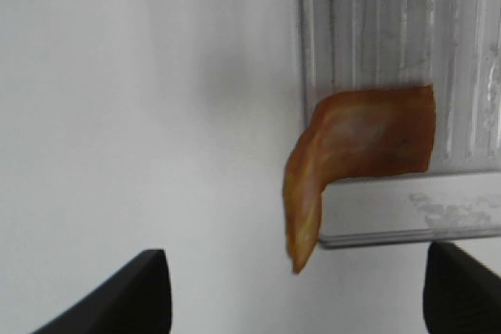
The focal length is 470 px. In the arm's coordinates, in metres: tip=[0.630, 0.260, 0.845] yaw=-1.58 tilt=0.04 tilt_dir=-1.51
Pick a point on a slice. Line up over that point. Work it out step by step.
Slice: at (367, 133)
Where the gripper would land: (287, 213)
Offset right in the picture ≈ 0.042 m
Offset up in the picture ≈ 0.002 m
Picture right, in the arm's axes = (cos(yaw), sin(yaw)) = (cos(-1.58), sin(-1.58)) = (-0.009, -1.000)
Picture up, in the arm's axes = (-sin(yaw), cos(yaw)) = (1.000, -0.009)
Move = offset right · picture right + offset up · picture up = 0.042 · (-0.009, -1.000) + 0.002 · (1.000, -0.009) = (0.002, -0.042) m
New position = tip + move = (0.630, 0.260) + (0.002, -0.042) = (0.632, 0.218) m
Distance to move = √(0.002² + (-0.042)²) = 0.042 m
Lined up before moving (within 0.02 m)? 0.042 ≥ 0.02, so no
